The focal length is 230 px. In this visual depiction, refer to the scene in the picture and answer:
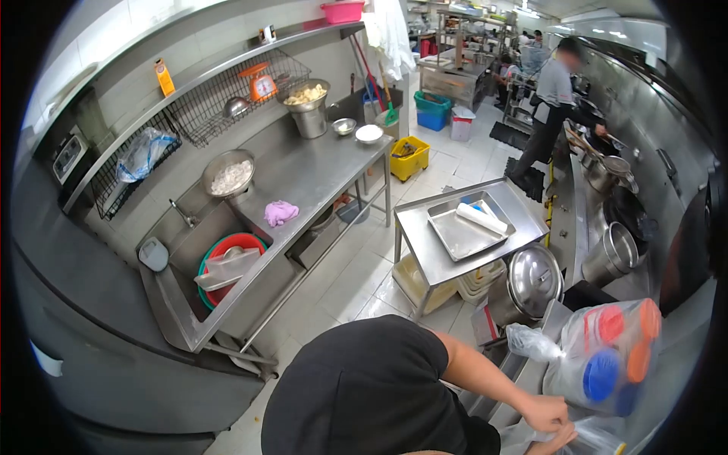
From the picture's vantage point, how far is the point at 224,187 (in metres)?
1.077

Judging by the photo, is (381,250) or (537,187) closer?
(381,250)

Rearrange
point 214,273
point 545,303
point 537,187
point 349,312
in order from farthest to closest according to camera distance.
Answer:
point 537,187 > point 349,312 > point 214,273 > point 545,303

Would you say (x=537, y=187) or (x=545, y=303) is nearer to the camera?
(x=545, y=303)

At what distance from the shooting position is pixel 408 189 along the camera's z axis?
2269 mm

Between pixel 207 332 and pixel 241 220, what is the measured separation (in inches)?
25.85

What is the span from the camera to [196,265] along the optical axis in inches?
41.79

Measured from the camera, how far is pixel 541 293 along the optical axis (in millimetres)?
810

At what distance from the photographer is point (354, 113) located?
2.019m

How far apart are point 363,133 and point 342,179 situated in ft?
1.145

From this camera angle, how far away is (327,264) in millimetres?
1863

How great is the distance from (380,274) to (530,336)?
128.8 cm

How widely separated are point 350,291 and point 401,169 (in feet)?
3.938

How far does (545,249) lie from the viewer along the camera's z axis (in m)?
0.933

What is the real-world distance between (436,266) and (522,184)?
188.5cm

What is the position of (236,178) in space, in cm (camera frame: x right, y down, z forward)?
(-71.5, -22.1, 110.9)

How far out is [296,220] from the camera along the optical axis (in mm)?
1010

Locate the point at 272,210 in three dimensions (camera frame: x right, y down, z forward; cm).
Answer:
(-43.1, -4.2, 99.4)

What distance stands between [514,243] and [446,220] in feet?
1.160

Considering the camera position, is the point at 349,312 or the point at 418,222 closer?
the point at 418,222

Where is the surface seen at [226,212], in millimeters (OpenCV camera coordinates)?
(-807, -42, 1155)

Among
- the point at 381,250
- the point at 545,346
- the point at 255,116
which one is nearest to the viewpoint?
the point at 545,346

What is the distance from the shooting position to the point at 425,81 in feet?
8.350
